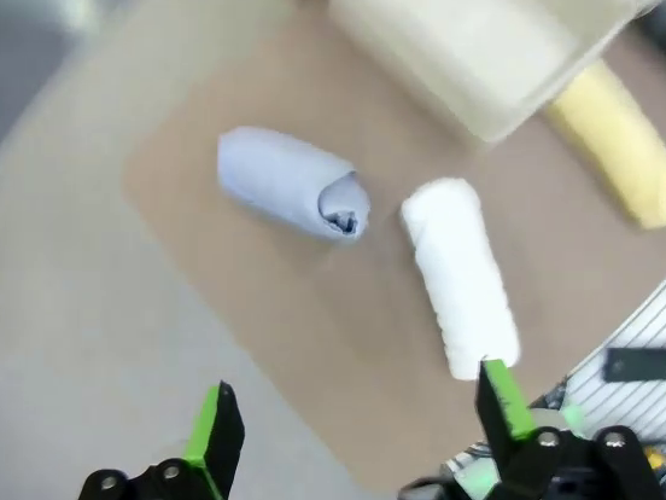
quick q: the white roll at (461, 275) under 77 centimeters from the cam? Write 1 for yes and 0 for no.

1

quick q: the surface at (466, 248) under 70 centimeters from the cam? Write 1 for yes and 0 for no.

1

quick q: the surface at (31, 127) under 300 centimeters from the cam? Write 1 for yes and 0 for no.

1

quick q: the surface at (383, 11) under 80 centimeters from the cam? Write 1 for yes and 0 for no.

1

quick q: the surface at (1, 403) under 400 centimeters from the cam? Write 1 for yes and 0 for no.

1

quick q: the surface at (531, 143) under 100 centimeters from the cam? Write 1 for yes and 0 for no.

1

